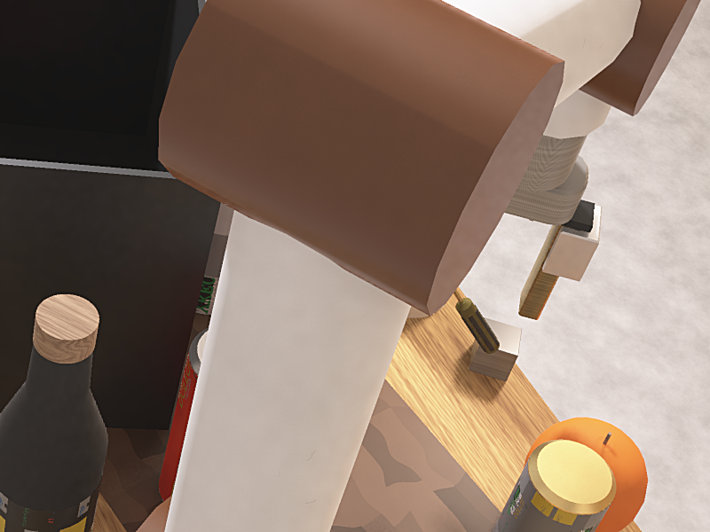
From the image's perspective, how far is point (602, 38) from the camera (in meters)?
0.621

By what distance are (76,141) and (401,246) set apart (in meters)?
0.748

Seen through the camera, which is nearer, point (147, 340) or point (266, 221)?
point (266, 221)

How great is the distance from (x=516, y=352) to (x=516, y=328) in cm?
2.4

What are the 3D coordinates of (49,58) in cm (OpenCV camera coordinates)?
(-23.0, -15.6, 109.2)

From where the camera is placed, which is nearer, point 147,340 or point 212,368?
point 212,368

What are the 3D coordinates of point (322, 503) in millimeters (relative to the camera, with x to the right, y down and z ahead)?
(-13, 94, 576)

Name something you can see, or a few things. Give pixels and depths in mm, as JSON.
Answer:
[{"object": "bottle", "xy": [54, 427], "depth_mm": 725}, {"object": "cube", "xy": [502, 357], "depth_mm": 1045}]

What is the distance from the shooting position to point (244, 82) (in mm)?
431

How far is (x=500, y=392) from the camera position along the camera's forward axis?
3.452 ft

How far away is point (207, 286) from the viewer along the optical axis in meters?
1.013

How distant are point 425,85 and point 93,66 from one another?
721 millimetres

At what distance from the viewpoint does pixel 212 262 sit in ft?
3.268

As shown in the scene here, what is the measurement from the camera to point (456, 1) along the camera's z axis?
19.70 inches

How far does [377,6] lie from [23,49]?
2.292 feet

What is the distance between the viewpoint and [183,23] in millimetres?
987

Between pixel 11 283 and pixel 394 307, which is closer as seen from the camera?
pixel 394 307

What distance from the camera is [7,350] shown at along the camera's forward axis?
34.69 inches
